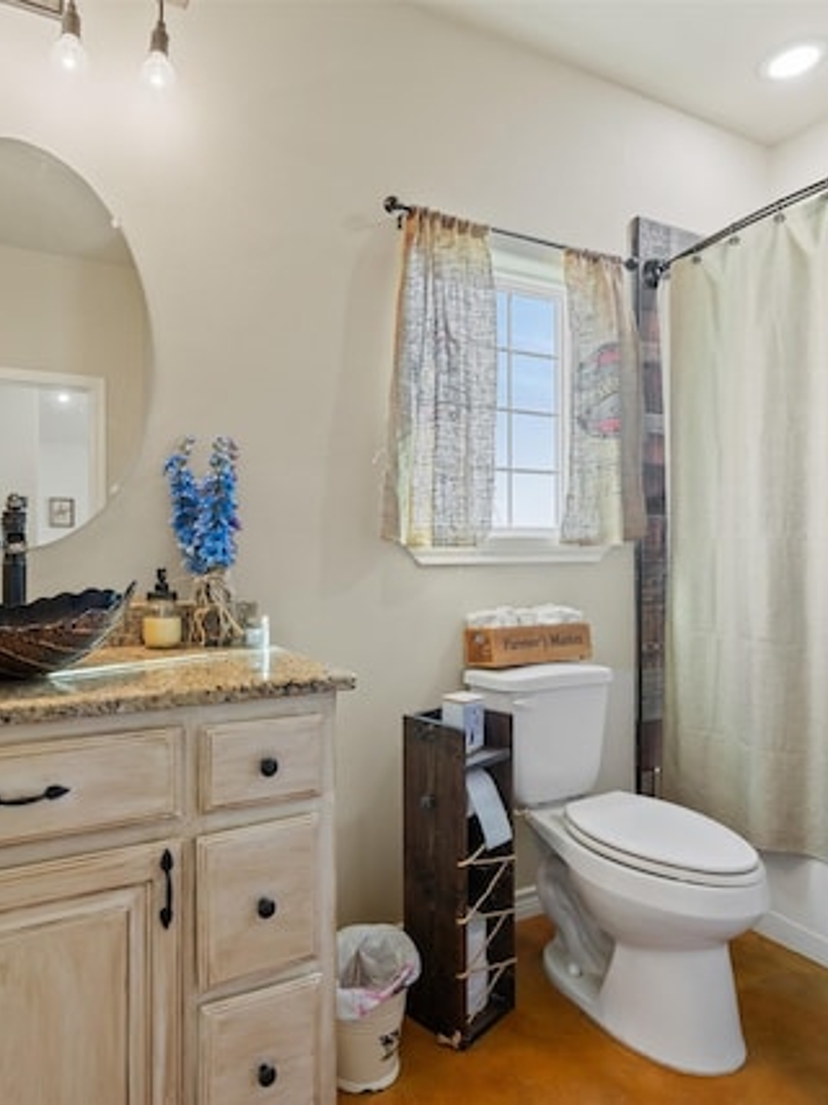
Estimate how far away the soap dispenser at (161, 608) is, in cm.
160.7
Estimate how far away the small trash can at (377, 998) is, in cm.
155.1
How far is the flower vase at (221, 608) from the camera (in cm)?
165.3
